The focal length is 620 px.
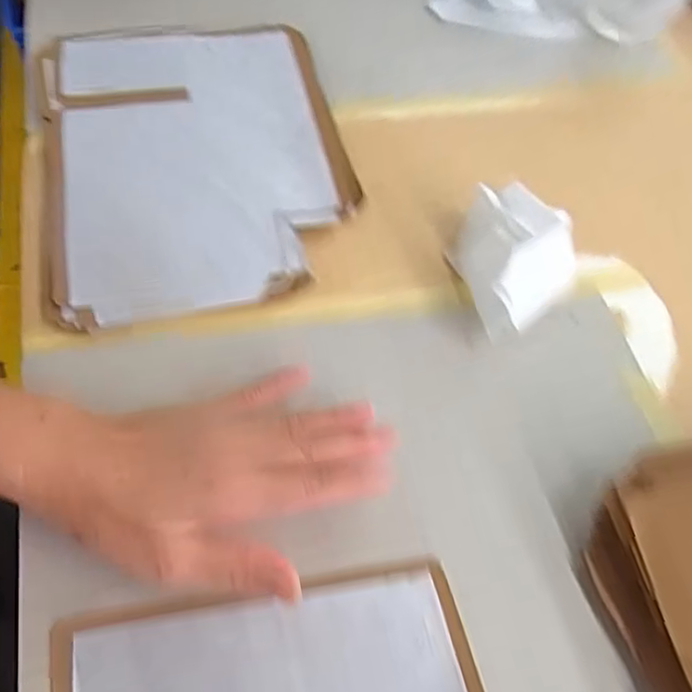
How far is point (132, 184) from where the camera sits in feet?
1.354

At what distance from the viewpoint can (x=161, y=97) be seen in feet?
1.407

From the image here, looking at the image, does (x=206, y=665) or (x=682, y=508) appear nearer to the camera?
(x=206, y=665)

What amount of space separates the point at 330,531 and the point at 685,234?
14.64 inches

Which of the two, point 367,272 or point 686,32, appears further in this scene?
point 686,32

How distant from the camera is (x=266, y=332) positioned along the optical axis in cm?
38.0

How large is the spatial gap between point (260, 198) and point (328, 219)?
1.99 inches

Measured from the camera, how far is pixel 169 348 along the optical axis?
367 millimetres

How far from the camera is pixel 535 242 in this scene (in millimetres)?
394

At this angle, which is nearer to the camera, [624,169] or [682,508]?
[682,508]

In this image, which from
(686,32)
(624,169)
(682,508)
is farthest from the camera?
(686,32)

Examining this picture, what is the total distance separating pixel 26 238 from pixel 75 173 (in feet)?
0.191

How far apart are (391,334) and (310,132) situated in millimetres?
160

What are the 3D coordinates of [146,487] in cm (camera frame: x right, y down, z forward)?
(-9.3, 6.4, 27.9)

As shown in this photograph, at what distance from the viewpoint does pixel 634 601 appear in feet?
1.118

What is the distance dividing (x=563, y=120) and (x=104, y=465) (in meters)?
0.413

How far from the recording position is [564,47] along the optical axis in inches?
21.41

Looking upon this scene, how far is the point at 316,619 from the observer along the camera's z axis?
0.312 m

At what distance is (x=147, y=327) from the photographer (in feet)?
1.188

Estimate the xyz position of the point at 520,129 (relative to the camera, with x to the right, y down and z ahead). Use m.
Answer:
(0.127, -0.165, 0.492)

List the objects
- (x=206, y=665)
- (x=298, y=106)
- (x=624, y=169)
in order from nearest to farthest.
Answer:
(x=206, y=665)
(x=298, y=106)
(x=624, y=169)

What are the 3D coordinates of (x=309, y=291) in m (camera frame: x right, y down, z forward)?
(-0.026, -0.036, 0.399)

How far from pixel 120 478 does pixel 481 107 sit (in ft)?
1.284
